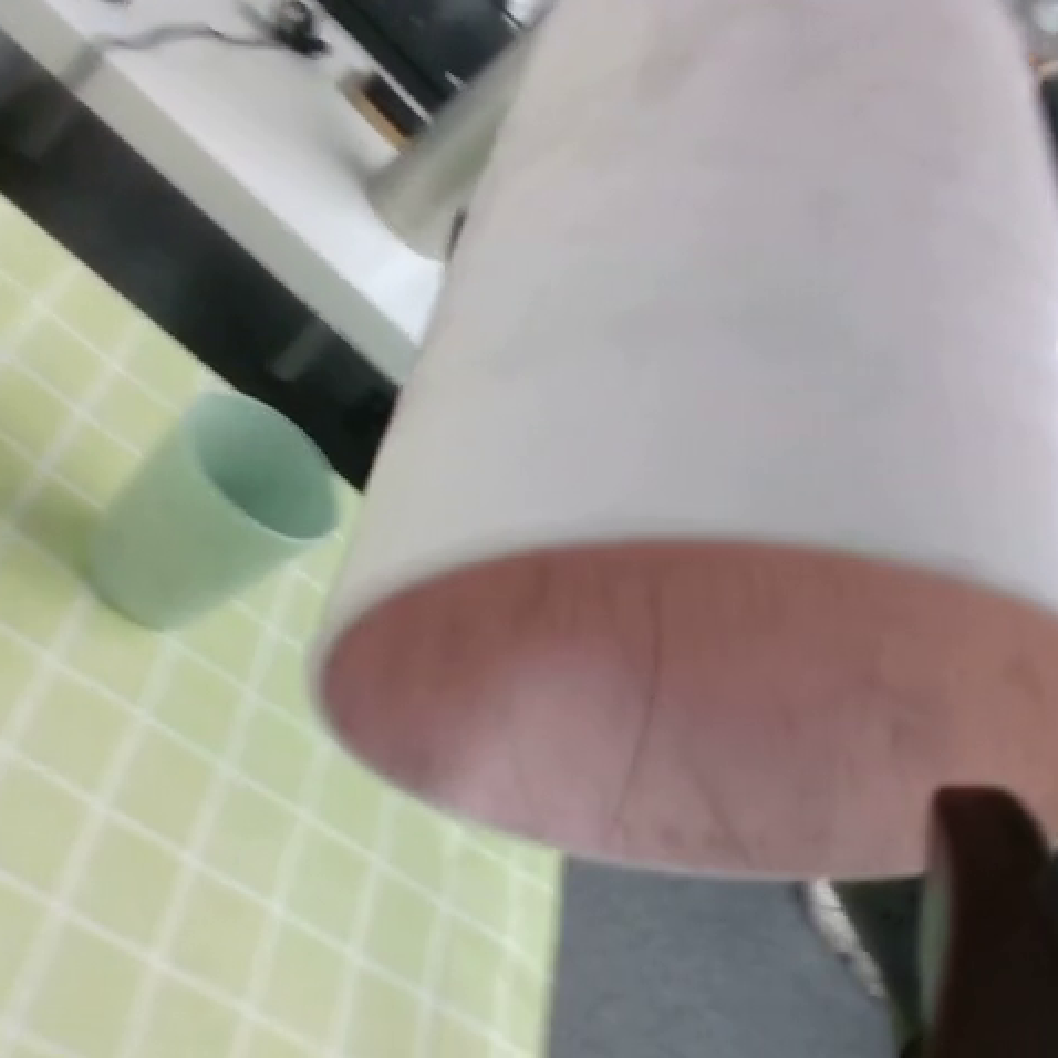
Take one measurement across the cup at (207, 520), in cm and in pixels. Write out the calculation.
Real size ≈ 6.9 cm
Opposite edges: (143, 465), (269, 573)
Apparent size = √((269 - 143)² + (573 - 465)²) = 166 px
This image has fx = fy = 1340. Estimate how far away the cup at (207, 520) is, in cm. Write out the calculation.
Distance = focal length × real size / apparent size = 1340 × 6.9 / 166 = 55.7 cm
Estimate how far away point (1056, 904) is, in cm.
9.1
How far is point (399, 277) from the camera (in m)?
0.86
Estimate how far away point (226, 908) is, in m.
0.55
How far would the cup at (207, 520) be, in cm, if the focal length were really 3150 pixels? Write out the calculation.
Distance = focal length × real size / apparent size = 3150 × 6.9 / 166 = 130.9 cm
